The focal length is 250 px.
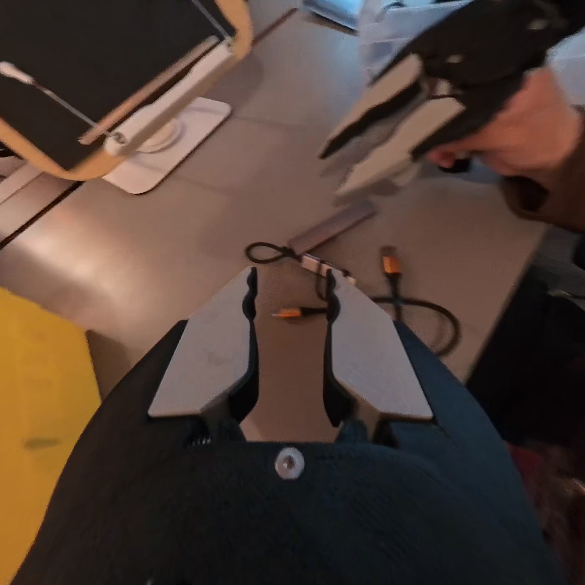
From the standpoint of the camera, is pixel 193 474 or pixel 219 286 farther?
pixel 219 286

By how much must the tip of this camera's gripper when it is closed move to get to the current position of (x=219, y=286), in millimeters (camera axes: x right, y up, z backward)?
(-82, -9, -124)

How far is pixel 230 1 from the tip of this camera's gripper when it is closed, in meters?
0.413

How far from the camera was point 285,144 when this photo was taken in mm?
358

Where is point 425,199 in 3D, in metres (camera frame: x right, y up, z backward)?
(0.150, 0.105, -0.276)

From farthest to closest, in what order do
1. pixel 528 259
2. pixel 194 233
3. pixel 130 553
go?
1. pixel 194 233
2. pixel 528 259
3. pixel 130 553

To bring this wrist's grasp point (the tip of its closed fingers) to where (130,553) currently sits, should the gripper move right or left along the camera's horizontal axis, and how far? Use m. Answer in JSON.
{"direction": "left", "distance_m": 0.025}

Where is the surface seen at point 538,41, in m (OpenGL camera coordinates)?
(0.150, 0.153, -0.149)

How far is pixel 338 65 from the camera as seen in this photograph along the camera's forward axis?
41.9 cm

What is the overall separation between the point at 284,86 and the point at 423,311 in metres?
0.442

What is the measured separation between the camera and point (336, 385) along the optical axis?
0.070m

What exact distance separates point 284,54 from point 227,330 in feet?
1.968

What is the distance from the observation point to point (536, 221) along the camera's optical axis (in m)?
0.242

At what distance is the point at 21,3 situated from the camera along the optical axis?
0.728 ft

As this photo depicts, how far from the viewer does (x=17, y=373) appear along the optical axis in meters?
0.177

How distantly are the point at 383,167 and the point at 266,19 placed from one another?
2.043ft

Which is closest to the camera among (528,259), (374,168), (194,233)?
(374,168)

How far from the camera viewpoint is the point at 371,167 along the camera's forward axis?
0.202 m

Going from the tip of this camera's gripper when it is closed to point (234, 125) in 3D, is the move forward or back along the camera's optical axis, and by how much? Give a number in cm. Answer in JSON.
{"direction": "forward", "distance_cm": 24.9}

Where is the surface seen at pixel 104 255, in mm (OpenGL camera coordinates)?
(-251, 50, -328)

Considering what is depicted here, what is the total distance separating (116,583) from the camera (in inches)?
1.44

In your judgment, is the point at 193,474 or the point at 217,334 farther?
the point at 217,334

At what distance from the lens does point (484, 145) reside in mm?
206

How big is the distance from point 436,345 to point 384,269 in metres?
0.084

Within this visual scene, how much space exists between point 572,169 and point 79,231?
1.866 ft

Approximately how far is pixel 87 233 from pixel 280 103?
1.178ft

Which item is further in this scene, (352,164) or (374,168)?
(352,164)
